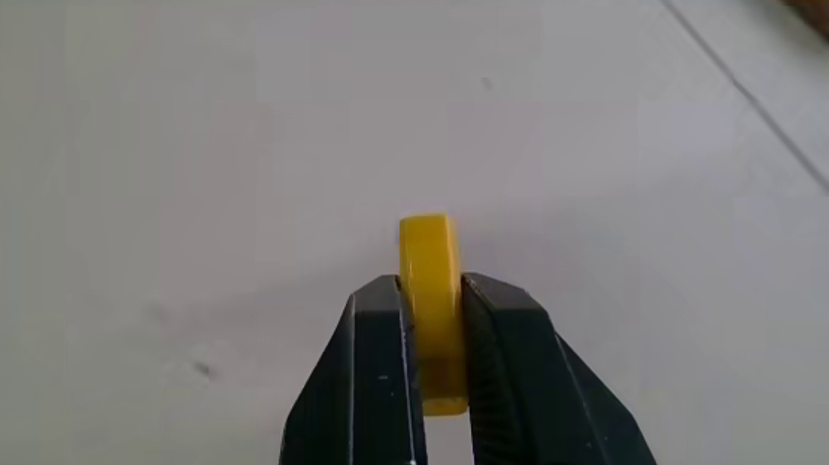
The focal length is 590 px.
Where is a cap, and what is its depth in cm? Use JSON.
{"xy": [430, 301], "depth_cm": 9.1}
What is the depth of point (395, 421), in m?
0.063
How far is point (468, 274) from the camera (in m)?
0.095
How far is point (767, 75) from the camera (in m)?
0.229
